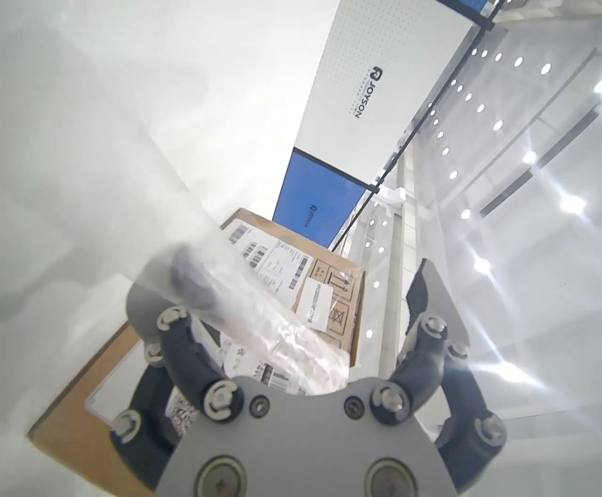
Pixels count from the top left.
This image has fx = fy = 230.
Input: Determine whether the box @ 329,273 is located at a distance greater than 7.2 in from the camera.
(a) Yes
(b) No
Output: a
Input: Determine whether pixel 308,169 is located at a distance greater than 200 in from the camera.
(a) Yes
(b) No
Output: b
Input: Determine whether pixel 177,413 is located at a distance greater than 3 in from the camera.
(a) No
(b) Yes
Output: b
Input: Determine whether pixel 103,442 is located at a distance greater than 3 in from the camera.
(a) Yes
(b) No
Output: a
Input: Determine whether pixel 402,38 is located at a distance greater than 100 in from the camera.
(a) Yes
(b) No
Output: b
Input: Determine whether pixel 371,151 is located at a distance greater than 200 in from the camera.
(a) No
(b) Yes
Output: a
